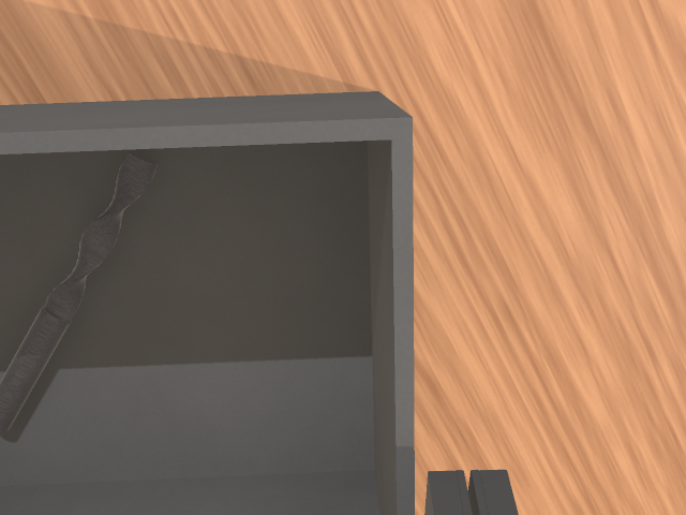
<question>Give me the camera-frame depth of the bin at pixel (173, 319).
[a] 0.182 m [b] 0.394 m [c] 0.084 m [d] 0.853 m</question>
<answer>a</answer>
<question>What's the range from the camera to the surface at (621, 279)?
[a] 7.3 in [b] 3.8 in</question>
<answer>a</answer>
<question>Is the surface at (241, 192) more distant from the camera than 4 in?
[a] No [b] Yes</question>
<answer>b</answer>
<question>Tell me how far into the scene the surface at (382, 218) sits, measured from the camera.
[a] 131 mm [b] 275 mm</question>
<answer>a</answer>
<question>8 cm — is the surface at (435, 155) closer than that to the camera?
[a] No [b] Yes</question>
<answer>a</answer>
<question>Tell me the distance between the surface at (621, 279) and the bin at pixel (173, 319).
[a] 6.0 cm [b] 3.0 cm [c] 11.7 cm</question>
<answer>c</answer>
